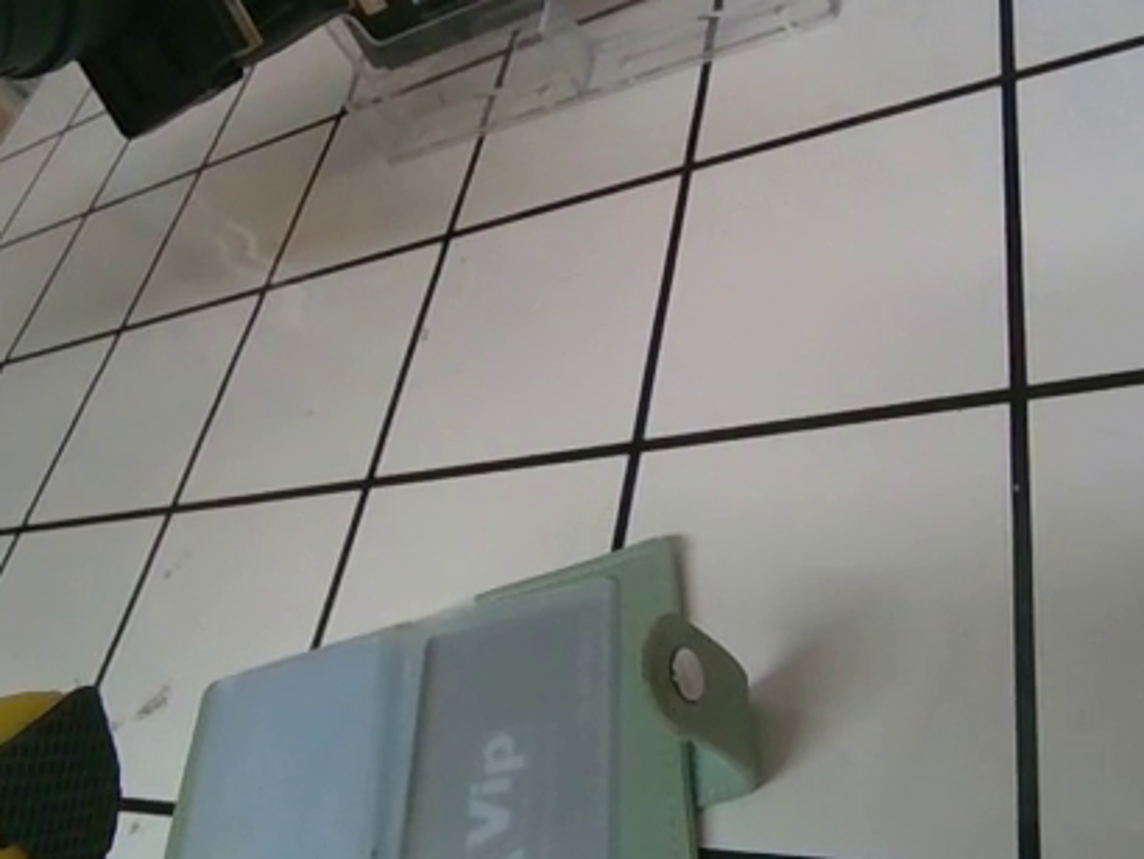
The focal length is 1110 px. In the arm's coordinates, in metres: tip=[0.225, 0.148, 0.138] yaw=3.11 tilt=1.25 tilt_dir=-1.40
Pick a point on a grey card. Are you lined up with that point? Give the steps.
Grey card: at (523, 815)
Going straight down, the gripper lands: below the image
Error right in the image ≈ -0.105 m
Error up in the image ≈ 0.047 m
Image right, in the arm's axes = (cos(yaw), sin(yaw)) = (cos(3.11), sin(3.11)) = (-1.000, 0.032)
Image up, in the arm's axes = (-sin(yaw), cos(yaw)) = (-0.032, -1.000)
Move = error right × image right + error up × image up = -0.105 × (-1.000, 0.032) + 0.047 × (-0.032, -1.000) = (0.103, -0.050) m
Goal = tip + move = (0.225, 0.148) + (0.103, -0.050) = (0.328, 0.098) m
Distance to move = √(0.103² + (-0.050)²) = 0.114 m
Lined up (within 0.02 m)? 0.114 ≥ 0.02, so no
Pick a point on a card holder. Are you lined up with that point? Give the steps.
Card holder: at (288, 835)
Going straight down, the gripper lands: below the image
Error right in the image ≈ -0.179 m
Error up in the image ≈ 0.055 m
Image right, in the arm's axes = (cos(yaw), sin(yaw)) = (cos(3.11), sin(3.11)) = (-1.000, 0.032)
Image up, in the arm's axes = (-sin(yaw), cos(yaw)) = (-0.032, -1.000)
Move = error right × image right + error up × image up = -0.179 × (-1.000, 0.032) + 0.055 × (-0.032, -1.000) = (0.177, -0.061) m
Goal = tip + move = (0.225, 0.148) + (0.177, -0.061) = (0.402, 0.087) m
Distance to move = √(0.177² + (-0.061)²) = 0.187 m
Lined up (within 0.02 m)? 0.187 ≥ 0.02, so no
